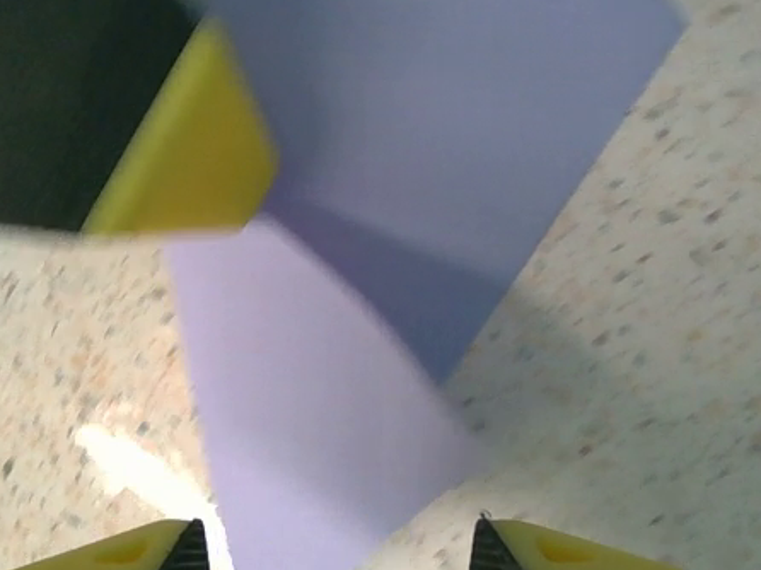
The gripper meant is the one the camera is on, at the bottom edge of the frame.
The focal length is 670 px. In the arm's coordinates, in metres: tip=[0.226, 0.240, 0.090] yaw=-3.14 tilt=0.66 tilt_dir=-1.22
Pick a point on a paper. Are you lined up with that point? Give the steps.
Paper: pixel (333, 439)
Spot straight below the gripper: (421, 488)
Error right in the image ~ -0.024 m
Error up in the image ~ 0.013 m
Image right, in the arm's axes = (cos(yaw), sin(yaw)) = (cos(-3.14), sin(-3.14)) = (-1.000, -0.002)
Image up, in the arm's axes = (-sin(yaw), cos(yaw)) = (0.002, -1.000)
Move = error right * image right + error up * image up = -0.024 * (-1.000, -0.002) + 0.013 * (0.002, -1.000) = (0.024, -0.013) m
New position = tip + move = (0.226, 0.240) + (0.024, -0.013) = (0.250, 0.227) m
Length of the move = sqrt(0.024**2 + (-0.013)**2) = 0.027 m
Lined up (within 0.02 m)? 0.027 >= 0.02, so no
